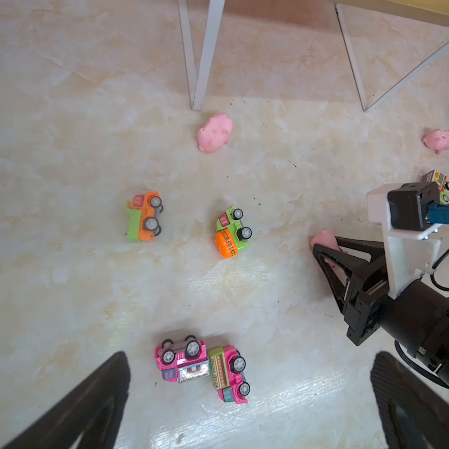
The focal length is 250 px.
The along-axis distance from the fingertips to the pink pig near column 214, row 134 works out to 247 millimetres.
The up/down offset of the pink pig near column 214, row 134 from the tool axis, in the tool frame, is 38 millimetres up.
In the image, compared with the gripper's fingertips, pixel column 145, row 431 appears lower.
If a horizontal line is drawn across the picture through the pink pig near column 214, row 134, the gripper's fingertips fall below it.
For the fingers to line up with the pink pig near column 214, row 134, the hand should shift 42 millimetres to the left.
